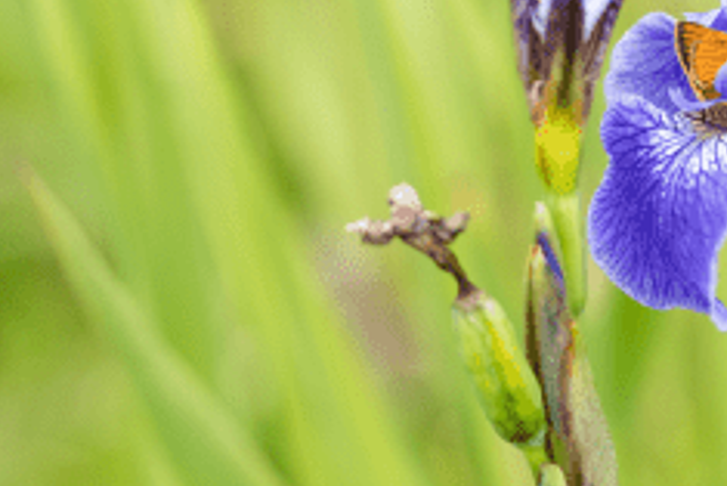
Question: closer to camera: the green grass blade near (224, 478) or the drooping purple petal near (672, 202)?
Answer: The drooping purple petal

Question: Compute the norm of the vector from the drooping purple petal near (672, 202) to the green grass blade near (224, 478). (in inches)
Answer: 3.6 in

